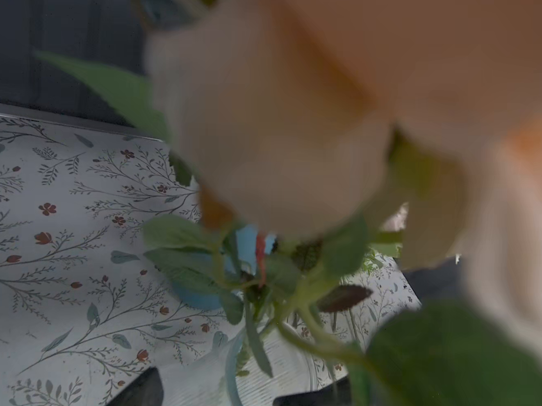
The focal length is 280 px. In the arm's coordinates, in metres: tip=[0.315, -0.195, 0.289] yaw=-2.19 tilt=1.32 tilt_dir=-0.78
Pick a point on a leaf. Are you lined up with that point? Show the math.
Leaf: at (58, 341)
Going straight down, the gripper lands: below the image
Error right in the image ≈ -0.106 m
Error up in the image ≈ 0.094 m
Image right, in the arm's axes = (cos(yaw), sin(yaw)) = (cos(-2.19), sin(-2.19)) = (-0.580, -0.814)
Image up, in the arm's axes = (-sin(yaw), cos(yaw)) = (0.814, -0.580)
Move = error right × image right + error up × image up = -0.106 × (-0.580, -0.814) + 0.094 × (0.814, -0.580) = (0.138, 0.032) m
Target = tip + move = (0.315, -0.195) + (0.138, 0.032) = (0.453, -0.163) m
Distance to move = √(0.138² + 0.032²) = 0.142 m
Lined up (within 0.02 m)? 0.142 ≥ 0.02, so no
